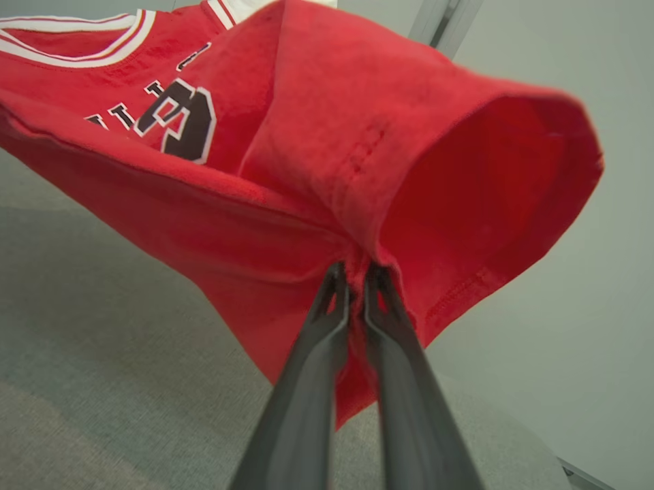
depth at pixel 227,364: 331 millimetres
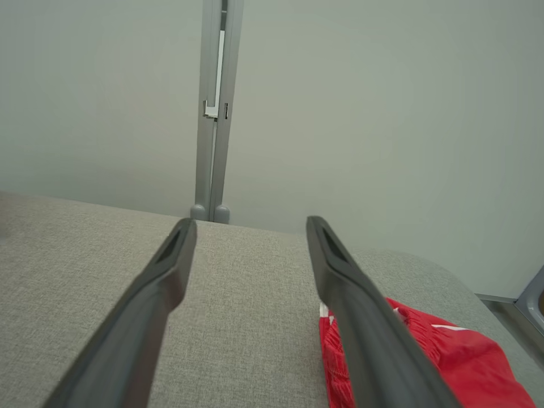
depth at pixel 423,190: 627 millimetres
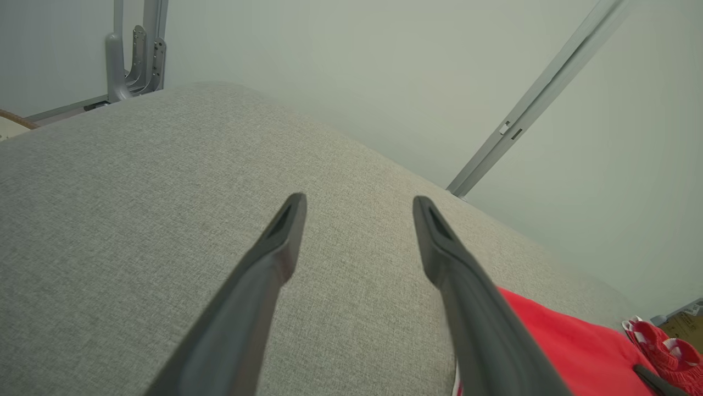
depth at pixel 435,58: 588 millimetres
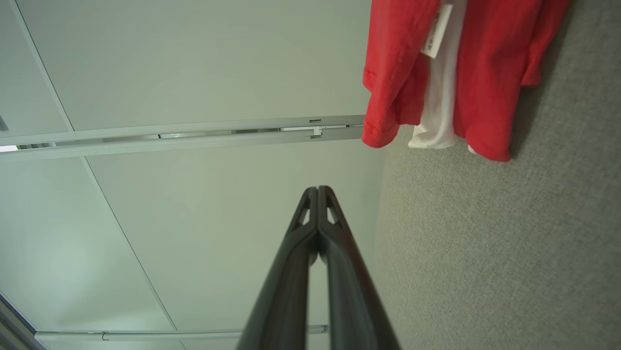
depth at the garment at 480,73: 137 millimetres
